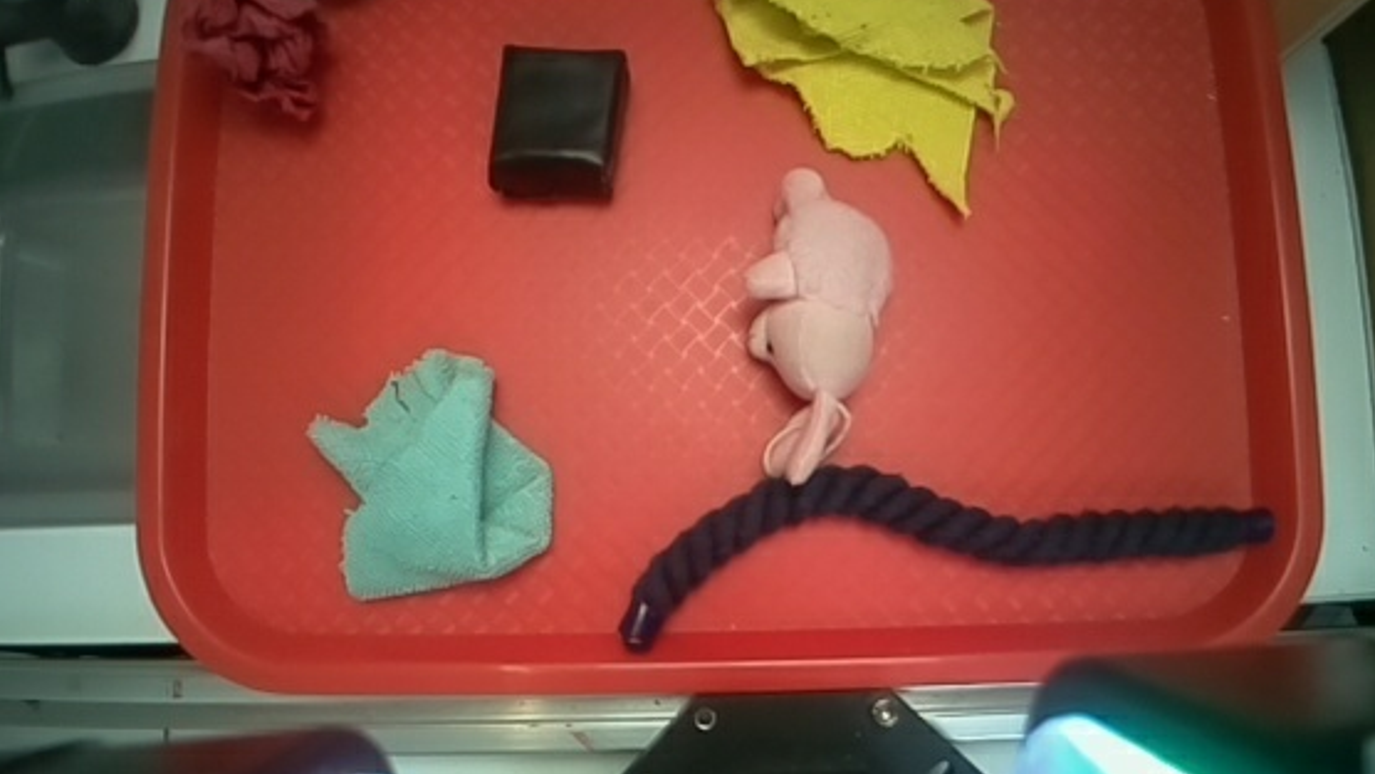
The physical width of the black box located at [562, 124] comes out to 4.1 centimetres.
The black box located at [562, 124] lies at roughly 25.9 centimetres from the camera.
